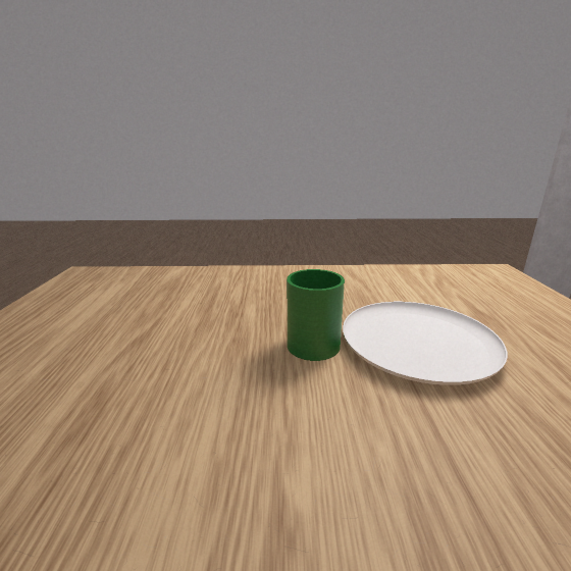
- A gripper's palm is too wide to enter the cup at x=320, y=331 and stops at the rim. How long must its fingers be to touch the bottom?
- 8.4 centimeters
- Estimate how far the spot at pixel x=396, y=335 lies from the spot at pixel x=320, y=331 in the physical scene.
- 11.7 centimeters
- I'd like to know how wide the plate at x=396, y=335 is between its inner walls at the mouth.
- 18.0 centimeters
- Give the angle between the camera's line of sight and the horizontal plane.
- 23 degrees
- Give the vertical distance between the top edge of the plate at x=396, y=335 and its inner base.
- 1.2 centimeters
